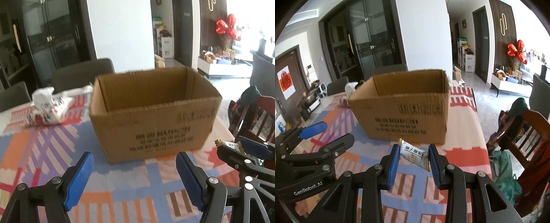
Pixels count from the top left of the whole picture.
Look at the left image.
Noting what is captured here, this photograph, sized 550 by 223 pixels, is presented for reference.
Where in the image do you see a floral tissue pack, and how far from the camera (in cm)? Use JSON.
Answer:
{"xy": [51, 110], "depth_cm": 39.0}

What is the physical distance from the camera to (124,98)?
13.51 inches

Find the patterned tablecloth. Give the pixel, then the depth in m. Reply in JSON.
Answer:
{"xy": [33, 149], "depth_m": 0.324}

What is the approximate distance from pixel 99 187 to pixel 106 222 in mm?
80

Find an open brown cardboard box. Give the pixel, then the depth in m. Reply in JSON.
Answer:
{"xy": [154, 120], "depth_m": 0.209}

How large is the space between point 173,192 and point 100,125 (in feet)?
0.609

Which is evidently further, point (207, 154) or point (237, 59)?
point (237, 59)

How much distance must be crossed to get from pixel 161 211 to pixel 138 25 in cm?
138.2

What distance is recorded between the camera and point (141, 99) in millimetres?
353

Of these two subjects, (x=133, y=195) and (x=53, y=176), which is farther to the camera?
(x=53, y=176)

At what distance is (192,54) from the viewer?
2360 millimetres

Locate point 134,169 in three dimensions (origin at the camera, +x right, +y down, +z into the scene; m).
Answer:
(-0.006, 0.124, 0.270)

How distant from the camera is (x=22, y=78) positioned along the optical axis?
1645 mm

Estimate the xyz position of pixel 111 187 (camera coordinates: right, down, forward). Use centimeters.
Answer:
(-5.1, 15.4, 23.6)

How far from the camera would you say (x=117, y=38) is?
1165 millimetres

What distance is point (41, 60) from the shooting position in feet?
3.909

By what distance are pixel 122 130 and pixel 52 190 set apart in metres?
0.159

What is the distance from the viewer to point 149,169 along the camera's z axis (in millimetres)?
265

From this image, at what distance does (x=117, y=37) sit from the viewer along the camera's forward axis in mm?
1161

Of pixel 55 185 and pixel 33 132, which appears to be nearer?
pixel 55 185
